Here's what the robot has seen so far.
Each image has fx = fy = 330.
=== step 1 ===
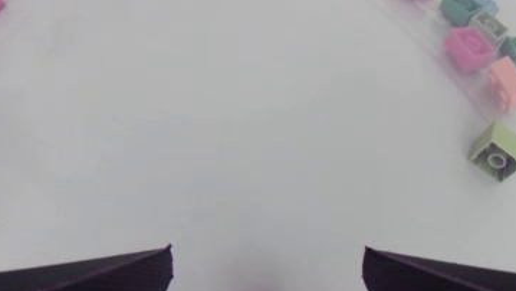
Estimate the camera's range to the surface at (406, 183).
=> roughly 18.5 cm
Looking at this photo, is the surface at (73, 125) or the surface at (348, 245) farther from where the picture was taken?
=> the surface at (73, 125)
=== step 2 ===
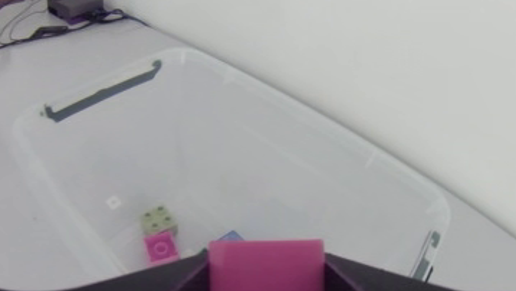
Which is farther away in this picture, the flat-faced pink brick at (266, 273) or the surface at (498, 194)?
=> the surface at (498, 194)
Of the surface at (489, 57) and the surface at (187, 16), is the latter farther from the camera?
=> yes
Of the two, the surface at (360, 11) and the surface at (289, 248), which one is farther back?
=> the surface at (360, 11)
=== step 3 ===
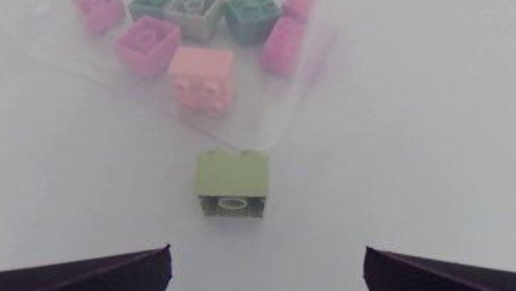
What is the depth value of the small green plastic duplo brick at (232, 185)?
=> roughly 13.4 cm
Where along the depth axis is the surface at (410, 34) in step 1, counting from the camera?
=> roughly 24.8 cm
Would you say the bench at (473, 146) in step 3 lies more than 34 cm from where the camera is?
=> no
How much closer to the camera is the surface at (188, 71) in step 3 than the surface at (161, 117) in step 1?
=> 4.7 cm
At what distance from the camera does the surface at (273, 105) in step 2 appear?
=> roughly 26.2 cm
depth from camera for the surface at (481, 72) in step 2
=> roughly 37.5 cm
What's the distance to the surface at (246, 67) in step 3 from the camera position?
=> roughly 21.1 cm
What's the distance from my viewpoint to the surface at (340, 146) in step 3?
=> roughly 18.3 cm
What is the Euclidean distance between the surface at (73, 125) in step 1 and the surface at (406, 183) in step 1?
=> roughly 23.2 cm
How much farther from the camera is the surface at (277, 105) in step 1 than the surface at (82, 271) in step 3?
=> 15.7 cm
